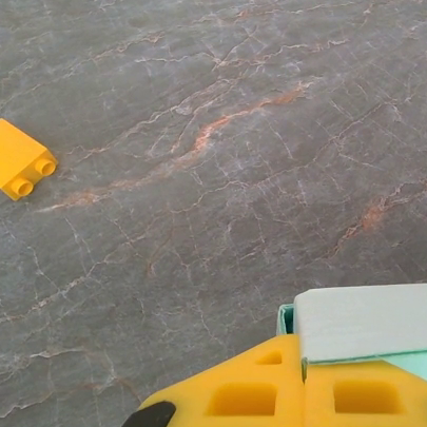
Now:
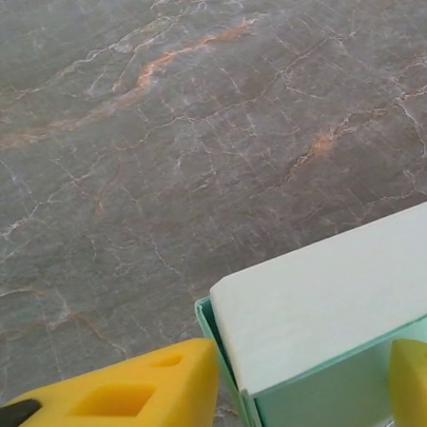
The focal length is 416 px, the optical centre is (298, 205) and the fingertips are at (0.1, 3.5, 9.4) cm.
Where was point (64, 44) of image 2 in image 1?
[131, 106]
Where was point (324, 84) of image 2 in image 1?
[376, 152]
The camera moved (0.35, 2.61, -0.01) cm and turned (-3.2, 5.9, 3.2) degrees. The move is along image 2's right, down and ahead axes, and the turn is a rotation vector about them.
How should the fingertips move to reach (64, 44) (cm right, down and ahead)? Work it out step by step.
Match in image 1: (131, 106)
Lens distortion: small
With the camera's turn undone = (131, 106) rotated by (3.2, -5.9, -3.2) degrees = (70, 87)
Parallax in y = 87 - 44 = 43 px
Pixels from centre = 87 - 205 = -118 px
Depth = (focal length × move down - pixels from centre × move ahead) / parallax = (416 × 2.61 - (-118) × (-0.01)) / 43 = (1085.76 - 1.18) / 43 = 1084.58 / 43 = 25.2 cm
Right of the camera ≈ -14.3 cm
Down from the camera ≈ -9.9 cm
From the fingertips = (right, down, depth) - fingertips = (-14.3, -9.9, 25.2) - (0.1, 3.5, 9.4) = (-14.4, -13.4, 15.8) cm
Is that point where the fingertips would close? no
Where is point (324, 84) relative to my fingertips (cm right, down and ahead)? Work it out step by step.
Match in image 1: (376, 152)
Lens distortion: small
With the camera's turn undone = (376, 152) rotated by (3.2, -5.9, -3.2) degrees = (329, 126)
Parallax in y = 126 - 84 = 42 px
Pixels from centre = 126 - 205 = -79 px
Depth = (focal length × move down - pixels from centre × move ahead) / parallax = (416 × 2.61 - (-79) × (-0.01)) / 42 = (1085.76 - 0.79) / 42 = 1084.97 / 42 = 25.8 cm
Right of the camera = (x - centre x) × depth / focal length = (324 - 298) × 25.8 / 416 = 1.6 cm
Down from the camera = (y - centre y) × depth / focal length = (84 - 205) × 25.8 / 416 = -7.5 cm
From the fingertips = (right, down, depth) - fingertips = (1.6, -7.5, 25.8) - (0.1, 3.5, 9.4) = (1.5, -11.0, 16.4) cm
Is that point where the fingertips would close? no
